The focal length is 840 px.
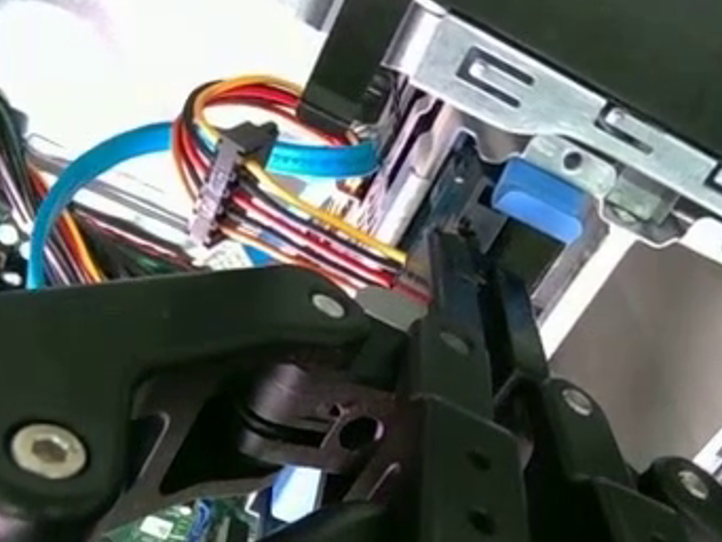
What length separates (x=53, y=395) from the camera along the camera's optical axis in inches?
3.03

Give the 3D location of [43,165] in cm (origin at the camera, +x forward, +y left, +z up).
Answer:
(31.4, 11.5, 3.8)

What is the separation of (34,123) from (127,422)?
0.263 metres

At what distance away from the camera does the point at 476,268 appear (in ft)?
0.513

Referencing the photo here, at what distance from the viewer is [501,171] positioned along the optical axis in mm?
156

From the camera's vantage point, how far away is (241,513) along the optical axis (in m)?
0.349

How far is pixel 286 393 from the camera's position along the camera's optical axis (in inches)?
4.24

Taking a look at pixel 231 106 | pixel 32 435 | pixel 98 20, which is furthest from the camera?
pixel 98 20

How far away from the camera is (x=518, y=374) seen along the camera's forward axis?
0.133 meters

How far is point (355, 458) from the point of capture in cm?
11.5

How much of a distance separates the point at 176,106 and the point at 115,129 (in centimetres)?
2.5

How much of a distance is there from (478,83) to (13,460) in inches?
3.55

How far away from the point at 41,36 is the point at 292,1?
204 mm

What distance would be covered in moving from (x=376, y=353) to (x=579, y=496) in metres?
0.034

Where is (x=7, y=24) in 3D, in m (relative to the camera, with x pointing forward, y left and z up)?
(0.299, 0.121, 0.084)

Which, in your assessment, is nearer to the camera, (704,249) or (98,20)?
(704,249)

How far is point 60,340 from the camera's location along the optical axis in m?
0.084

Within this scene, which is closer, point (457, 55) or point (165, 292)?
point (165, 292)

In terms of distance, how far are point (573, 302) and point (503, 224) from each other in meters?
0.022

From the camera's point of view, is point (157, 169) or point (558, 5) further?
point (157, 169)

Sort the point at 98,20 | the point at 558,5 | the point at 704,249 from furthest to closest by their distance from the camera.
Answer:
1. the point at 98,20
2. the point at 704,249
3. the point at 558,5

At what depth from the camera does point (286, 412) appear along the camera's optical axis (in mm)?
109

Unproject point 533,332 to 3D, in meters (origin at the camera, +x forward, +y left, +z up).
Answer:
(0.143, -0.030, -0.011)
